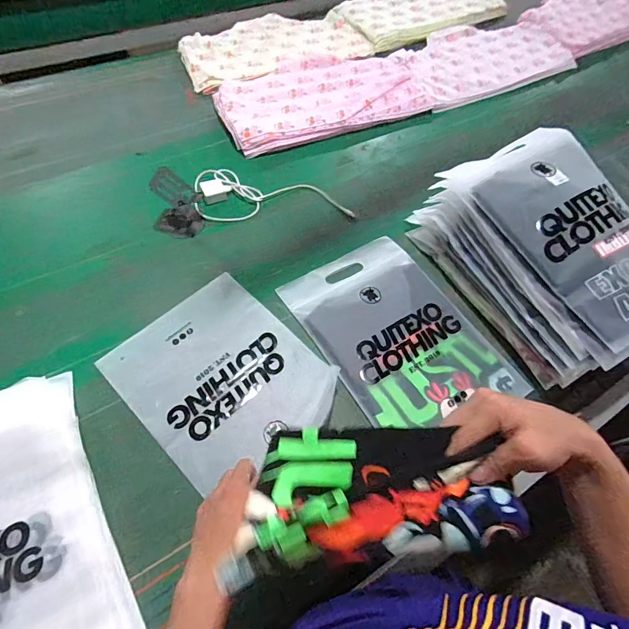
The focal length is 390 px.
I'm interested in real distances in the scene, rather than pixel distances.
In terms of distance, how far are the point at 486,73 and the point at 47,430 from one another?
1.253 metres

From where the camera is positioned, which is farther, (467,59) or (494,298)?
(467,59)

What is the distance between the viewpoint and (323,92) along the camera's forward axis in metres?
0.939

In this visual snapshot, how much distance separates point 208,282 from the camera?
68.0cm

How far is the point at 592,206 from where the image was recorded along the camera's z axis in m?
0.563

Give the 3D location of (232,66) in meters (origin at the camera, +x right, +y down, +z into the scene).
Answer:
(-0.211, -0.637, 1.014)

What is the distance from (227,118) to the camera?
869 millimetres

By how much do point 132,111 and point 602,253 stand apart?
1.003 metres

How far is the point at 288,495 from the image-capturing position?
417 millimetres

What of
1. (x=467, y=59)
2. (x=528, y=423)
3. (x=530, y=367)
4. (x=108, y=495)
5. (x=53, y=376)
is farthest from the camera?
(x=467, y=59)

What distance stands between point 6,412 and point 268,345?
35.0 cm

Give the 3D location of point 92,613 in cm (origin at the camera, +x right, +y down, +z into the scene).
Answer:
(-24.0, 32.3, 42.6)

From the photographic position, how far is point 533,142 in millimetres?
643

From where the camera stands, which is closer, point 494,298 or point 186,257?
point 494,298

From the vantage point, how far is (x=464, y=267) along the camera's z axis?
658mm

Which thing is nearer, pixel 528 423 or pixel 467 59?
pixel 528 423

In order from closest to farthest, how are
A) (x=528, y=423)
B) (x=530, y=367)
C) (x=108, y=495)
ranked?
(x=528, y=423) → (x=108, y=495) → (x=530, y=367)

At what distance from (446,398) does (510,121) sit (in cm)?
75.5

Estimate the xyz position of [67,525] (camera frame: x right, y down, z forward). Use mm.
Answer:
(-293, 250, 468)

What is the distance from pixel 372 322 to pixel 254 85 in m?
0.670

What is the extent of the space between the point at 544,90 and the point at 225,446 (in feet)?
3.716

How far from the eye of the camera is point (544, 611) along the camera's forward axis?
0.281 m

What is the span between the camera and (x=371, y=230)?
75.9cm
